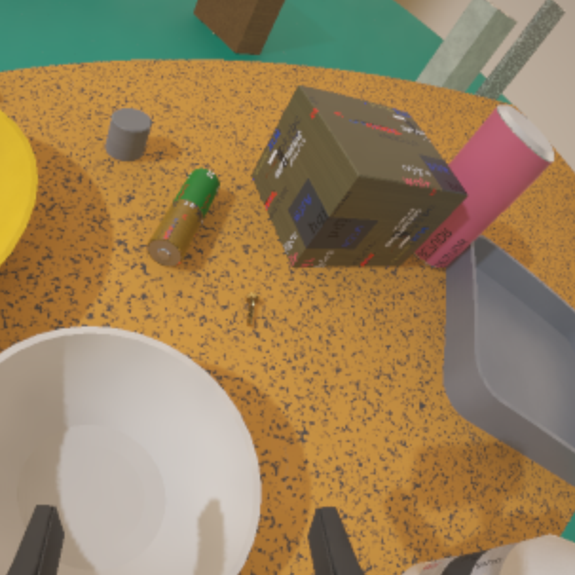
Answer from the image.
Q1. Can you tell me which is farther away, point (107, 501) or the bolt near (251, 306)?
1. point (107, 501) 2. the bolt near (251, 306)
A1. 2

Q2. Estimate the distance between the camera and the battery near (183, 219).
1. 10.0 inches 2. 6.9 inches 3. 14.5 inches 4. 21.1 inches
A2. 1

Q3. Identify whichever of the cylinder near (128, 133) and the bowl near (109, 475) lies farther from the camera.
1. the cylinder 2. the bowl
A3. 1

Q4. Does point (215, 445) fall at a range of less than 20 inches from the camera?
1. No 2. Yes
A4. 2

